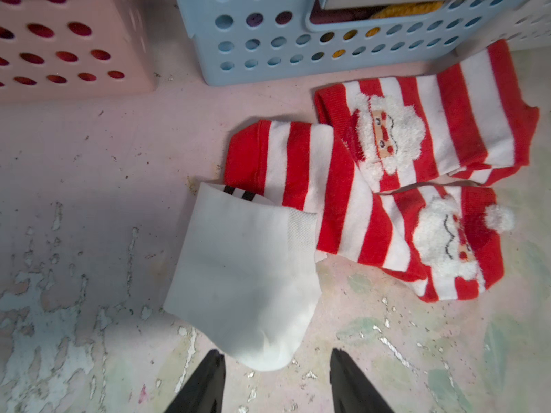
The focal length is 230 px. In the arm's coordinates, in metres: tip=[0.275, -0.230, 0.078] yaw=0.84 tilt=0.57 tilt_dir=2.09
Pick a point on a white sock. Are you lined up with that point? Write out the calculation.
White sock: at (241, 264)
Spot straight below the gripper: (267, 321)
Error right in the image ≈ -0.014 m
Error up in the image ≈ 0.029 m
Image right, in the arm's axes = (cos(yaw), sin(yaw)) = (cos(0.84), sin(0.84)) = (0.667, 0.745)
Image up, in the arm's axes = (-sin(yaw), cos(yaw)) = (-0.745, 0.667)
Move = error right × image right + error up × image up = -0.014 × (0.667, 0.745) + 0.029 × (-0.745, 0.667) = (-0.031, 0.009) m
New position = tip + move = (0.275, -0.230) + (-0.031, 0.009) = (0.244, -0.221) m
Distance to move = √((-0.031)² + 0.009²) = 0.032 m
Lined up (within 0.02 m)? 0.032 ≥ 0.02, so no
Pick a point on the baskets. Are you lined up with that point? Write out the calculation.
Baskets: at (395, 57)
Spot straight below the gripper: (267, 321)
Error right in the image ≈ 0.094 m
Error up in the image ≈ 0.162 m
Image right, in the arm's axes = (cos(yaw), sin(yaw)) = (cos(0.84), sin(0.84)) = (0.667, 0.745)
Image up, in the arm's axes = (-sin(yaw), cos(yaw)) = (-0.745, 0.667)
Move = error right × image right + error up × image up = 0.094 × (0.667, 0.745) + 0.162 × (-0.745, 0.667) = (-0.058, 0.178) m
New position = tip + move = (0.275, -0.230) + (-0.058, 0.178) = (0.217, -0.052) m
Distance to move = √((-0.058)² + 0.178²) = 0.187 m
Lined up (within 0.02 m)? 0.187 ≥ 0.02, so no
